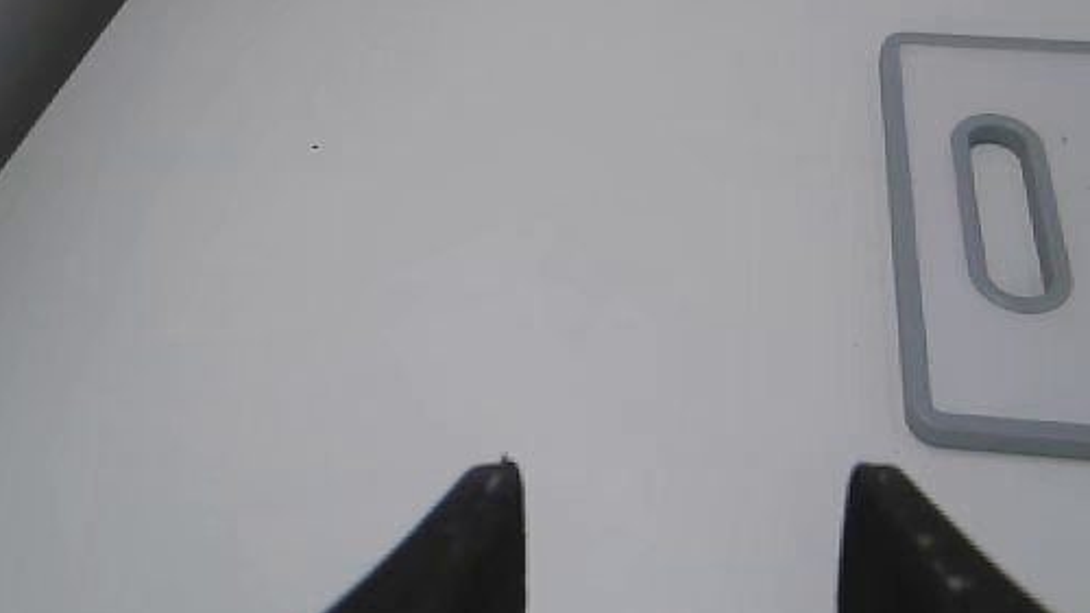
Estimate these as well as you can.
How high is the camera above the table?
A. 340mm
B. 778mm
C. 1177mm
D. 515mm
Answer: A
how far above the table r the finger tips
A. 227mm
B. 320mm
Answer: A
